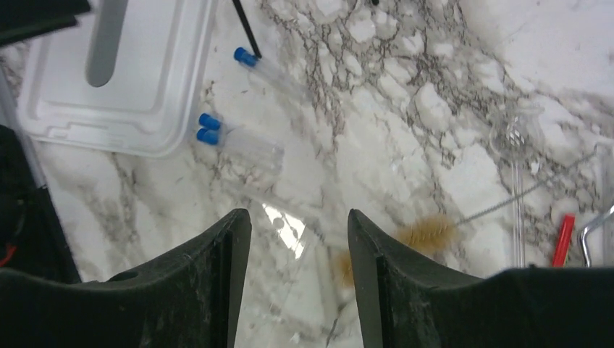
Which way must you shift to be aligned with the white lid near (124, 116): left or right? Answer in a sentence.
Horizontally, the white lid near (124, 116) is offset from the gripper to the left.
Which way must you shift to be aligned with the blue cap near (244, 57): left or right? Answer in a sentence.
Horizontally, the blue cap near (244, 57) is offset from the gripper to the left.
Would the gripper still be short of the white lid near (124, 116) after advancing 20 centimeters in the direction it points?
Nope
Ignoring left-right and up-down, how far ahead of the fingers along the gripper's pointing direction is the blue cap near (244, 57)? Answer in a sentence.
Depth-wise, along the approach, the blue cap near (244, 57) lies in front of the fingers by 7.1 inches.
